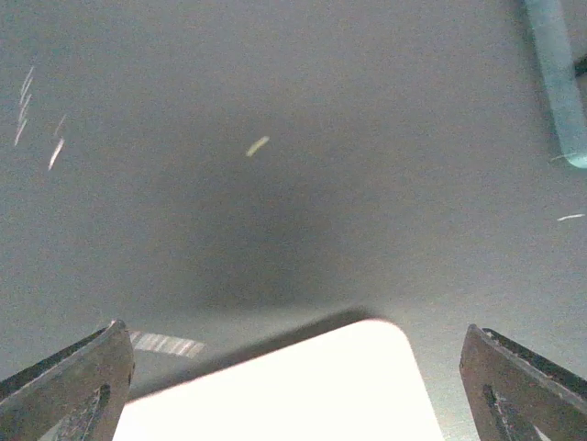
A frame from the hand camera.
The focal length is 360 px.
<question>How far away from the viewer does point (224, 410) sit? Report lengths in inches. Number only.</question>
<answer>5.9</answer>
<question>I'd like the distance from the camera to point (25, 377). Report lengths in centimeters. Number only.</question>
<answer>6.8</answer>
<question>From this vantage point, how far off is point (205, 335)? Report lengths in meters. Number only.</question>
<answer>0.165</answer>
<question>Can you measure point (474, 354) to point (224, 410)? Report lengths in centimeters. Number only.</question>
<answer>10.6</answer>
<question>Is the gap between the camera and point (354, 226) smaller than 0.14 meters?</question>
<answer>No.</answer>
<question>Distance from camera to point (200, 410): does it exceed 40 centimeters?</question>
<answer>No.</answer>
